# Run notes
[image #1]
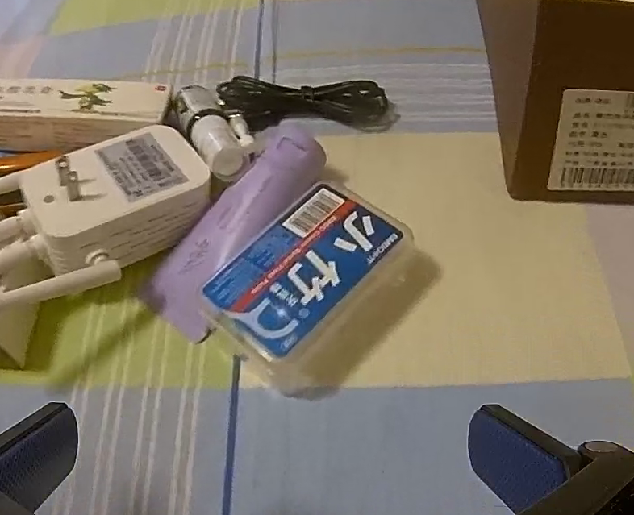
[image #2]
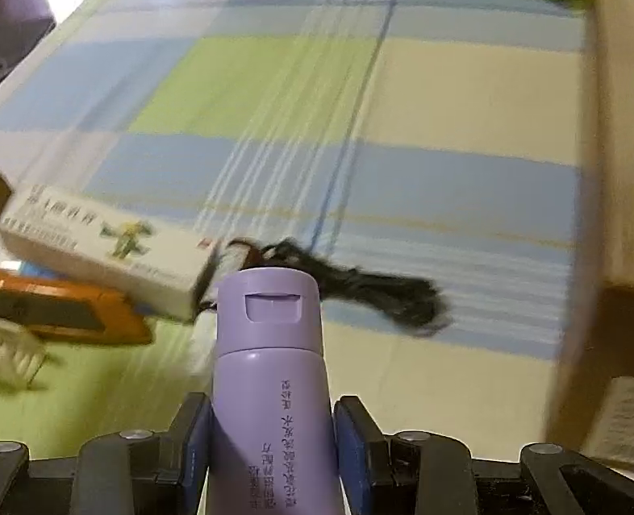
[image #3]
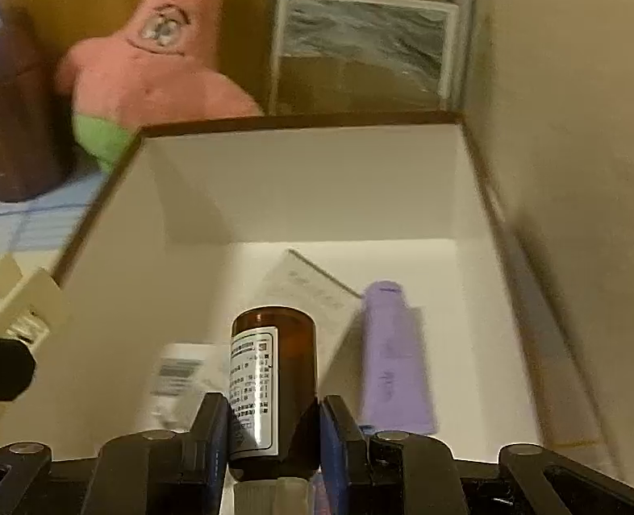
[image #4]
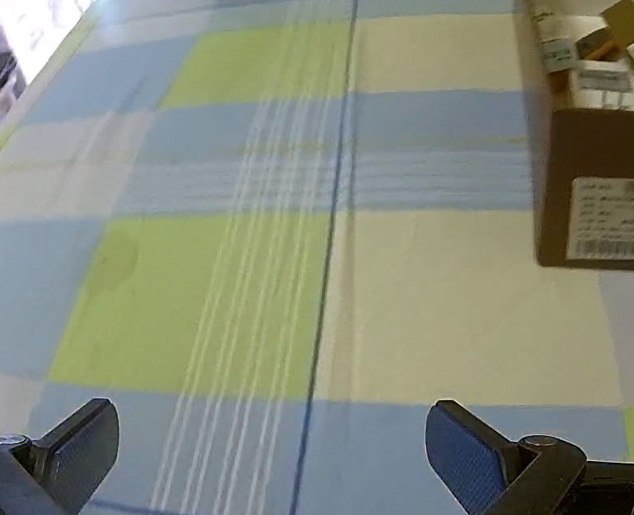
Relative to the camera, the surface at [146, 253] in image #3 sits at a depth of 45.1 cm.
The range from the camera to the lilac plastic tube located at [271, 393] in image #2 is 12.7 cm.
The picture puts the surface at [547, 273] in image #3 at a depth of 44.2 cm.
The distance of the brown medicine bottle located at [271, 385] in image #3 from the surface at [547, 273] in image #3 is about 36.2 cm.
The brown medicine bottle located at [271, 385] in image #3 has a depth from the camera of 13.3 cm.
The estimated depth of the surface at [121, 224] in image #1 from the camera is 26.2 cm.
